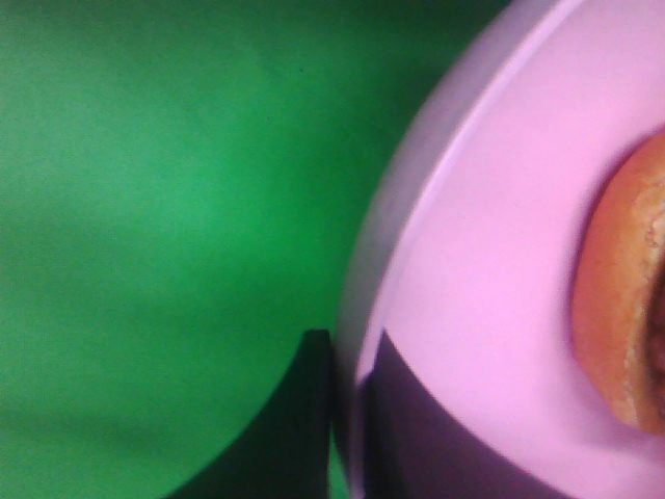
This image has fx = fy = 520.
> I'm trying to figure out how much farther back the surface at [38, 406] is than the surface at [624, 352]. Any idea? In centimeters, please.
5.2
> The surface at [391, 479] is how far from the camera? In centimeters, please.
6.7
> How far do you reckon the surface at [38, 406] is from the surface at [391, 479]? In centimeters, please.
17.3
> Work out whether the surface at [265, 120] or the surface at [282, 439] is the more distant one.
surface at [265, 120]
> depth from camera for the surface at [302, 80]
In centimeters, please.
22.1
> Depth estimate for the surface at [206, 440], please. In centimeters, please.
23.0
